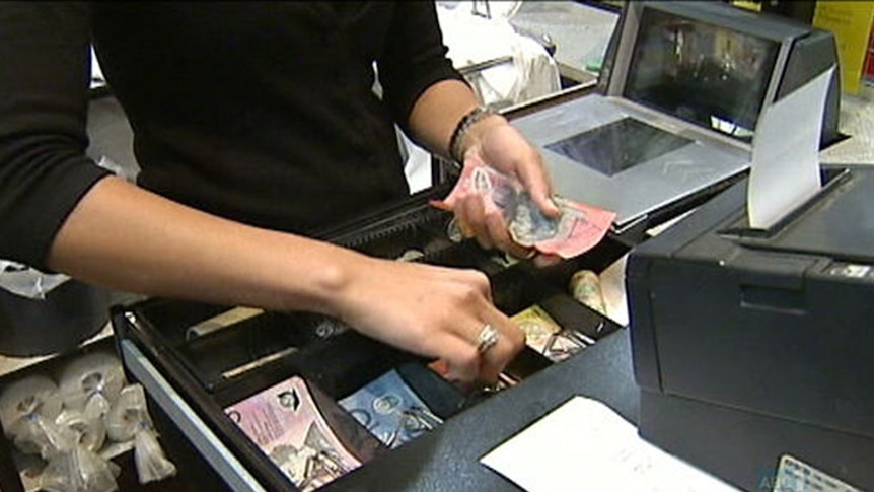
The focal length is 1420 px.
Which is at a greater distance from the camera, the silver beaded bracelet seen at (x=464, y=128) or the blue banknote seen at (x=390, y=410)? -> silver beaded bracelet
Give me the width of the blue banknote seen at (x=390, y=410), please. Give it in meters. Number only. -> 0.065
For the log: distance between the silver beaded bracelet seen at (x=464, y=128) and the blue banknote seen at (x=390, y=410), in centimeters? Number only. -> 28.6
